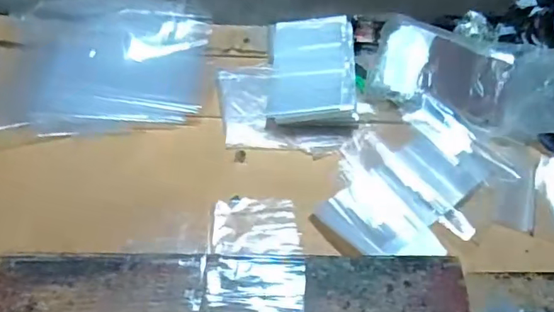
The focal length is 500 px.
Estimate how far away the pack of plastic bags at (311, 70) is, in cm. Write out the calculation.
Endpoints: (311, 19), (311, 124)
Physical size ~ 15.1 cm
Size in the image = 124 - 19 = 105 px
Distance from the camera = focal length * physical size / size in the image = 500 * 15.1 / 105 = 71.9 cm
